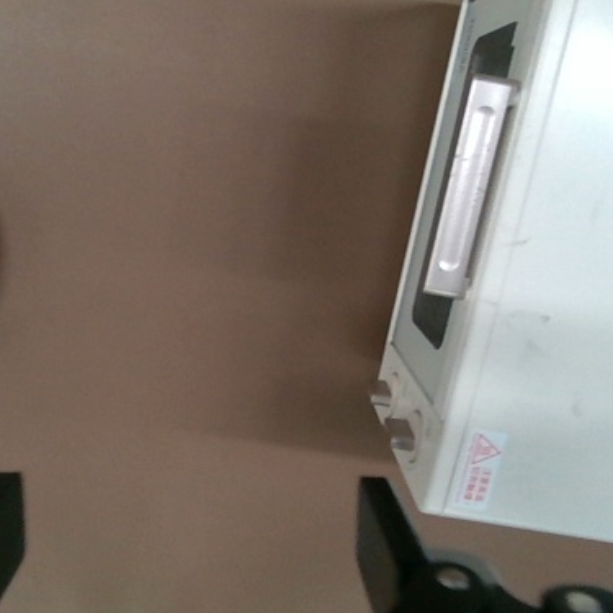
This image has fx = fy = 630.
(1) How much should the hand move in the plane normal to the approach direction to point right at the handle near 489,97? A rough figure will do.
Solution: 15 cm right; 12 cm up.
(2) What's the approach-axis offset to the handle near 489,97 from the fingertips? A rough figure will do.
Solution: Roughly 23 cm.
